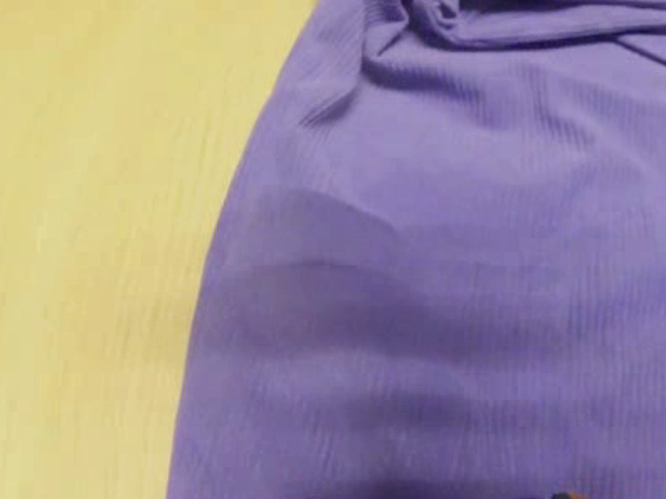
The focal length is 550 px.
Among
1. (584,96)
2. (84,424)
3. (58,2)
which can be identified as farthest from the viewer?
(58,2)

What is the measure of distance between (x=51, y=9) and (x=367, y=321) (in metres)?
0.39

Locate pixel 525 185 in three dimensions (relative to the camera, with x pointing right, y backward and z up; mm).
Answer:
(72, -194, 29)

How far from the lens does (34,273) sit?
215 millimetres

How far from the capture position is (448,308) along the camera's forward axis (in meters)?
0.17

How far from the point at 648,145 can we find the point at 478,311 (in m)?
0.12

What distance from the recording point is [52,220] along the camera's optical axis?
0.747 feet

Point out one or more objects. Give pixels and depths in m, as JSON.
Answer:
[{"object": "purple buttoned cardigan", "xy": [570, 229], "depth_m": 0.182}, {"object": "round wooden table", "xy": [34, 244], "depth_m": 0.223}]

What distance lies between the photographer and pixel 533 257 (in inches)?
7.00

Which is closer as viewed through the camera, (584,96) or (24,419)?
(24,419)

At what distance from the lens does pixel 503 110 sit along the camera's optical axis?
8.45 inches

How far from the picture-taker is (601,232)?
0.591ft

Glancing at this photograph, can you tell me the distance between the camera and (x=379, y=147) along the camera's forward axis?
0.21 meters

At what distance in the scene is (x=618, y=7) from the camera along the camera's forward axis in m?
0.23

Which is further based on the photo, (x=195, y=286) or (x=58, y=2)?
(x=58, y=2)

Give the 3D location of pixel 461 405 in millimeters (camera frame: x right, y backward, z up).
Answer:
(38, -155, -55)

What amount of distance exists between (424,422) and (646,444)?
7.3 centimetres

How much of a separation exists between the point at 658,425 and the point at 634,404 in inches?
0.47
